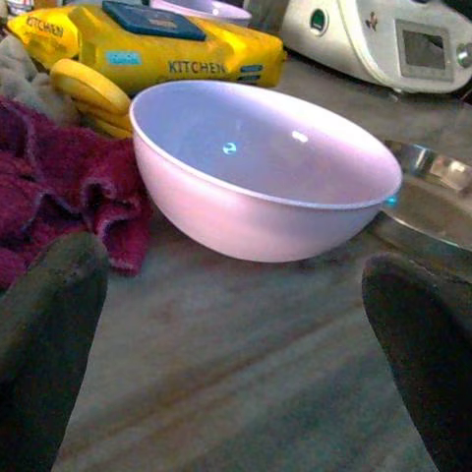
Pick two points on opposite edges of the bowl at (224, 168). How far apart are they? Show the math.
Actual span ~ 11.4 cm
Opposite edges: (135, 151), (387, 200)
Span in the image = sqrt((387 - 135)**2 + (200 - 151)**2) = 257 px
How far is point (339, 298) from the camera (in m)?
0.205
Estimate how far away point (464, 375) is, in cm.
6.6
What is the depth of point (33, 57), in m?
0.316
